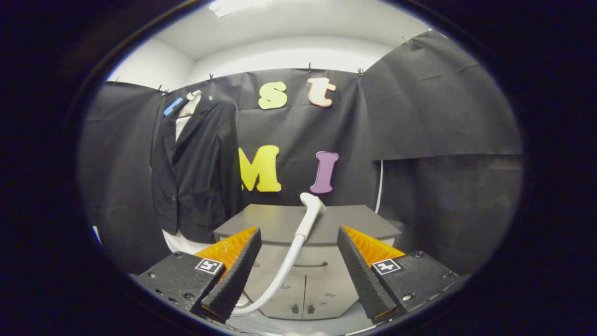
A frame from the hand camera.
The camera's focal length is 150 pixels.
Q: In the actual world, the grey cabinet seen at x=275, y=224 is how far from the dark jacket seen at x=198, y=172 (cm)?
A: 32.6 cm.
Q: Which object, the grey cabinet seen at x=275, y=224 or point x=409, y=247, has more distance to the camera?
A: Point x=409, y=247.
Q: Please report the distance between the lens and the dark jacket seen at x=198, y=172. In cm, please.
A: 42.4 cm.
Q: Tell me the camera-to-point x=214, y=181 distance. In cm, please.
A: 45.2 cm.
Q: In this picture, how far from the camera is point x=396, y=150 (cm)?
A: 60.1 cm.
